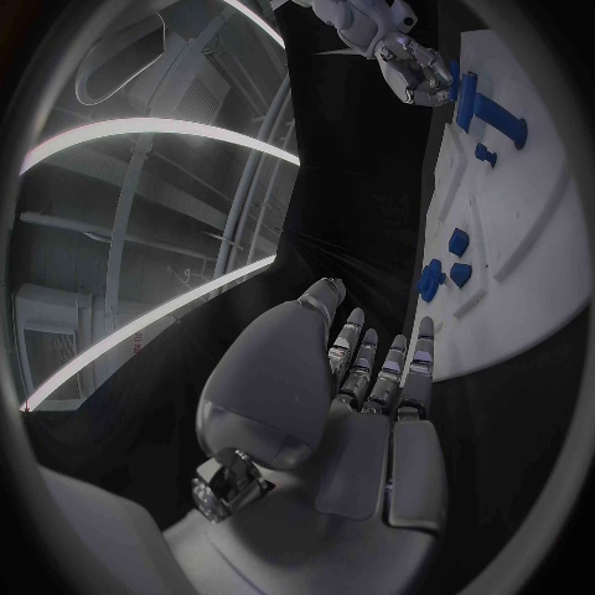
[request] I want to know how far pixel column 158, row 198 is from the camera. I need it in meters.
[reply] The depth is 1.39m.
